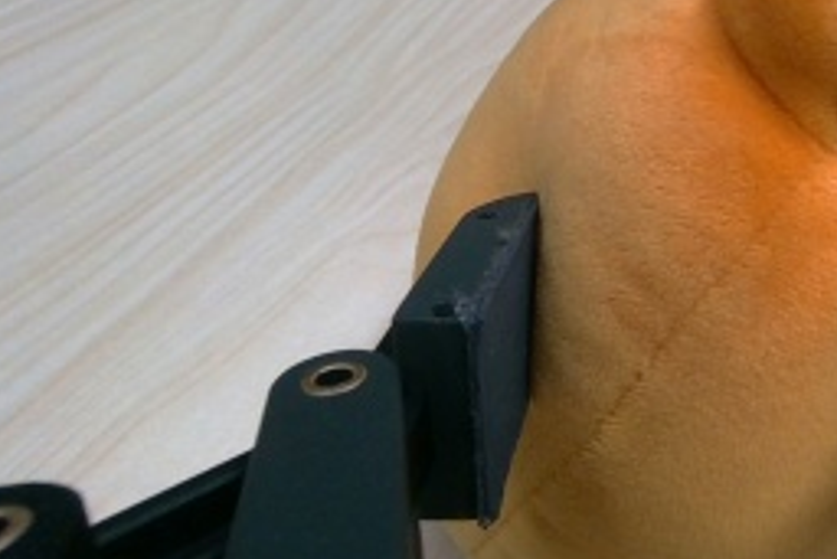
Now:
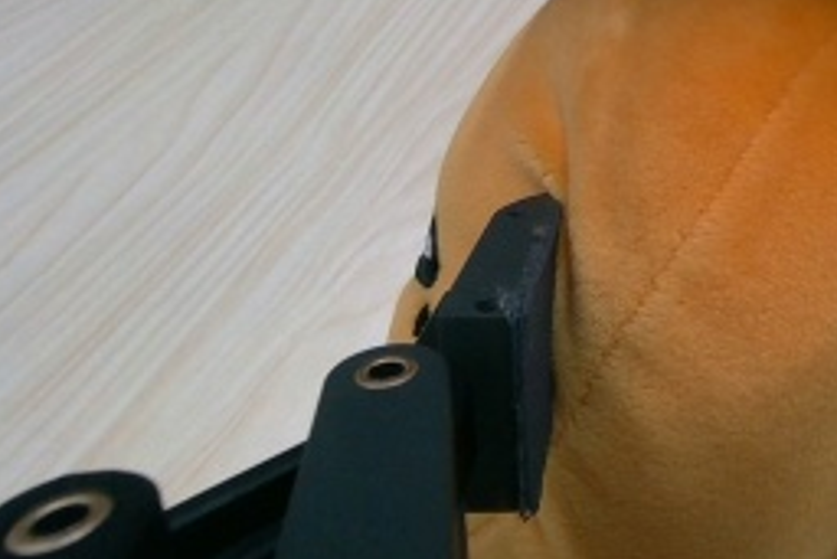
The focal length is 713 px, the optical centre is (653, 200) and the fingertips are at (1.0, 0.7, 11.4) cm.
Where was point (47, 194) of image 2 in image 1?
[69, 78]
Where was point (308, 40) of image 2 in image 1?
out of view
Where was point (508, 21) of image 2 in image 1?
out of view
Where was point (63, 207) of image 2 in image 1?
[87, 93]
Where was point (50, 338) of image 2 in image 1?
[60, 221]
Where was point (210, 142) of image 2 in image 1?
[246, 56]
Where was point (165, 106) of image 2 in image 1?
[199, 15]
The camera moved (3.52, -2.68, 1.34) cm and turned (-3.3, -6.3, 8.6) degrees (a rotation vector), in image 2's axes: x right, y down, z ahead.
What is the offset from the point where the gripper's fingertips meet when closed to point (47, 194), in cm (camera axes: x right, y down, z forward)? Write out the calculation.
Match in image 1: (69, 78)
Lens distortion: small
Without the rotation = (69, 78) rotated by (3.3, 6.3, -8.6) degrees = (172, 124)
Disparity in x = 172 − 47 = 125 px
Pixels from centre = 172 − 653 = -481 px
Depth = (focal length × move right − pixels from centre × move ahead) / disparity = (713 × 3.52 − (-481) × 1.34) / 125 = (2509.76 − (-644.54)) / 125 = 3154.3 / 125 = 25.2 cm
Right of the camera ≈ -21.7 cm
Down from the camera ≈ -0.2 cm
From the fingertips = (right, down, depth) − fingertips = (-21.7, -0.2, 25.2) − (1.0, 0.7, 11.4) = (-22.7, -0.9, 13.8) cm
Would the fingertips close on that exact spot? no
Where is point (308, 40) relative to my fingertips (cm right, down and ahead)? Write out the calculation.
Match in image 1: out of view, so can't triangulate
Depth by eye ≈ 30.9 cm
Right of the camera ≈ -15.1 cm
Down from the camera ≈ -7.0 cm
From the fingertips = (right, down, depth) − fingertips = (-15.1, -7.0, 30.9) − (1.0, 0.7, 11.4) = (-16.1, -7.7, 19.5) cm
Would the fingertips close on that exact spot? no
